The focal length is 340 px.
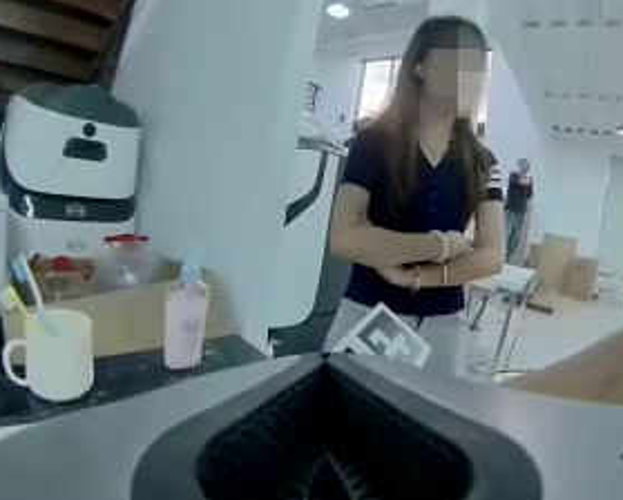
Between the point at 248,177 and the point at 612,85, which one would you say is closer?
the point at 248,177

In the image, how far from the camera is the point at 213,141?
109.2 centimetres

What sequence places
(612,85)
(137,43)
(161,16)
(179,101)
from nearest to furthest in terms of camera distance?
1. (179,101)
2. (161,16)
3. (137,43)
4. (612,85)

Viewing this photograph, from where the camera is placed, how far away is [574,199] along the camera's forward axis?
16.018ft

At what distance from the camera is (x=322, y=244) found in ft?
4.96

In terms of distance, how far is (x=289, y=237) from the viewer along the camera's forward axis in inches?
54.10

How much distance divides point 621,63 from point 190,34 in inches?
156.36

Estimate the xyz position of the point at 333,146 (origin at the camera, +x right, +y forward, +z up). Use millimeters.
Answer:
(99, 1436, 457)

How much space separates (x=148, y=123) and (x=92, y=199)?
54.0cm

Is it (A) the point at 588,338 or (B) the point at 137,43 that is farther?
(A) the point at 588,338

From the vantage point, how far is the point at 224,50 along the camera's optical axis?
1.05 m

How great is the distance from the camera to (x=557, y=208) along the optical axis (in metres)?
5.10

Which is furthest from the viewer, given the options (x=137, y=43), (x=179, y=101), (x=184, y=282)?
(x=137, y=43)

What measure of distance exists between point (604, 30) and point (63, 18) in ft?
13.40

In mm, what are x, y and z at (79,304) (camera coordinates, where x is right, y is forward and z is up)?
(-518, 684, -139)

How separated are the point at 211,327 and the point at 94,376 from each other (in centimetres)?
48.8

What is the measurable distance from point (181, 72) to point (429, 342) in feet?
4.52

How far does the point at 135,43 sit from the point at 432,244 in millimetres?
2152

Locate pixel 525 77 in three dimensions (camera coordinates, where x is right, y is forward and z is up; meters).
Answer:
(2.379, 3.002, 1.822)

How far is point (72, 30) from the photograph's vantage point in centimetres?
151.5

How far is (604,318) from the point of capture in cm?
380.5

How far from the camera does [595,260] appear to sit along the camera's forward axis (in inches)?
181.59

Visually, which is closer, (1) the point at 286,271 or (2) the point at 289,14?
(2) the point at 289,14
